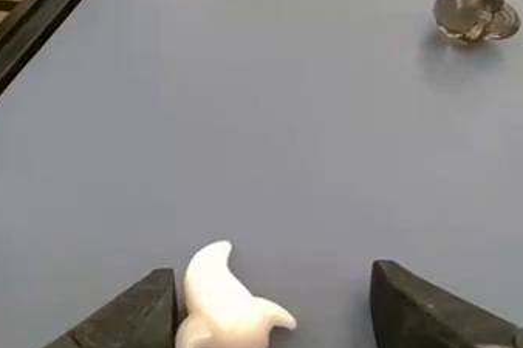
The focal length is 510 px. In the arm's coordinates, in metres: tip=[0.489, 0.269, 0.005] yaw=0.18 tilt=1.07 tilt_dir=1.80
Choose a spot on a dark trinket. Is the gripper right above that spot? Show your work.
Dark trinket: pixel (474, 10)
Going straight down, the gripper lands at: (269, 298)
Offset right in the image ≈ 0.070 m
Offset up in the image ≈ 0.092 m
Image right, in the arm's axes = (cos(yaw), sin(yaw)) = (cos(0.18), sin(0.18)) = (0.984, 0.179)
Image up, in the arm's axes = (-sin(yaw), cos(yaw)) = (-0.179, 0.984)
Move = offset right × image right + offset up × image up = 0.070 × (0.984, 0.179) + 0.092 × (-0.179, 0.984) = (0.052, 0.103) m
Goal = tip + move = (0.489, 0.269) + (0.052, 0.103) = (0.541, 0.372) m
Distance to move = √(0.052² + 0.103²) = 0.115 m
Lined up (within 0.02 m)? 0.115 ≥ 0.02, so no
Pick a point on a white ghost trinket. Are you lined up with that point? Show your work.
White ghost trinket: pixel (229, 307)
Going straight down, the gripper lands at: (269, 298)
Offset right in the image ≈ -0.008 m
Offset up in the image ≈ -0.006 m
Image right, in the arm's axes = (cos(yaw), sin(yaw)) = (cos(0.18), sin(0.18)) = (0.984, 0.179)
Image up, in the arm's axes = (-sin(yaw), cos(yaw)) = (-0.179, 0.984)
Move = offset right × image right + offset up × image up = -0.008 × (0.984, 0.179) + (-0.006) × (-0.179, 0.984) = (-0.007, -0.007) m
Goal = tip + move = (0.489, 0.269) + (-0.007, -0.007) = (0.482, 0.262) m
Distance to move = √((-0.007)² + (-0.007)²) = 0.010 m
Lined up (within 0.02 m)? 0.010 < 0.02, so yes
